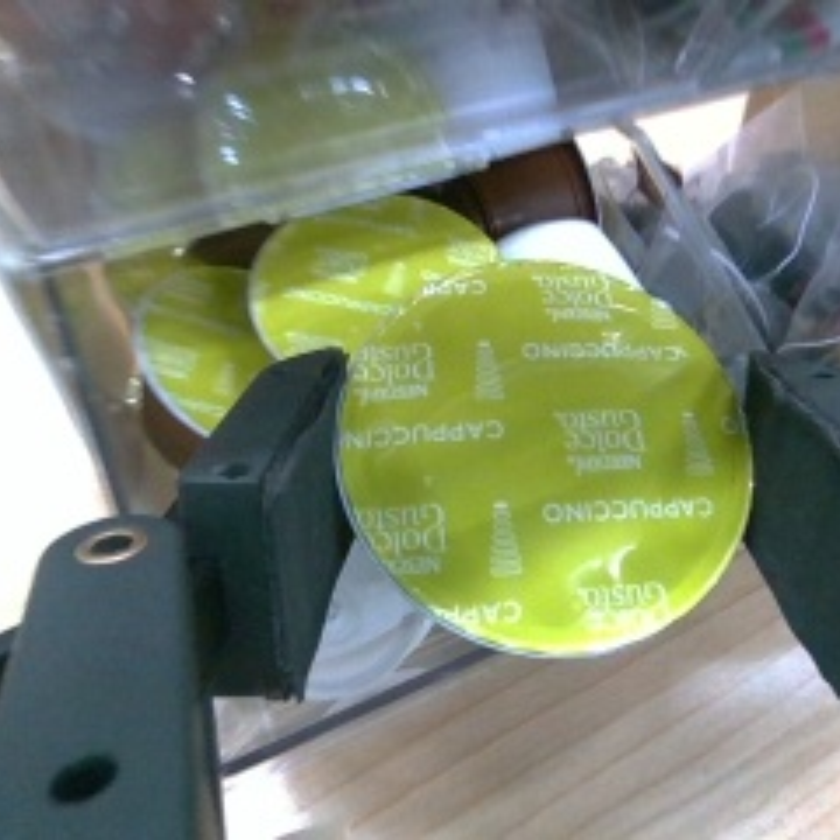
Prompt: How wide do my fingers need to spread to hold the capsule in mm? Reply in plain English.
Response: In reality, the capsule is 52 mm wide.

